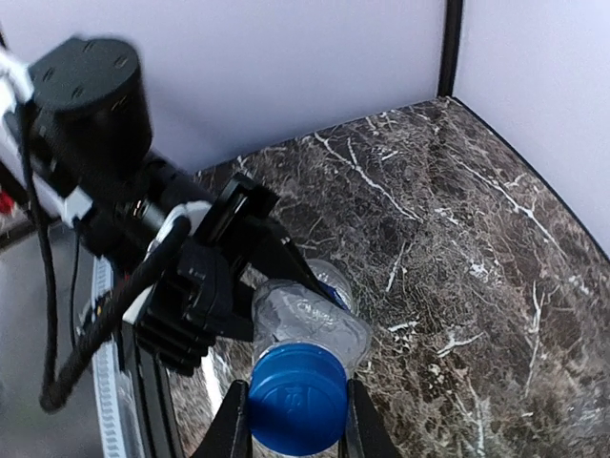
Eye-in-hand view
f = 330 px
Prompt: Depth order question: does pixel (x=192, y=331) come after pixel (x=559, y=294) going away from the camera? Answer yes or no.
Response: No.

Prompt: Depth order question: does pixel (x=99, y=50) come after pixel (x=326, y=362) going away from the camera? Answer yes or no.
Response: Yes.

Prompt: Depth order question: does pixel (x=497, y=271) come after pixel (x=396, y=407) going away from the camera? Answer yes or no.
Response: Yes.

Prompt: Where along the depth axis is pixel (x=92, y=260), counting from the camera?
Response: That's 0.526 meters.

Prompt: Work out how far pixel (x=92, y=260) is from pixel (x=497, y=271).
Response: Just about 0.678 meters.

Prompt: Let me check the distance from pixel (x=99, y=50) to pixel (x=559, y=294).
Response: Looks like 0.574 meters.

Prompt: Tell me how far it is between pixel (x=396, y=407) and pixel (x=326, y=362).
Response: Just about 0.313 meters.

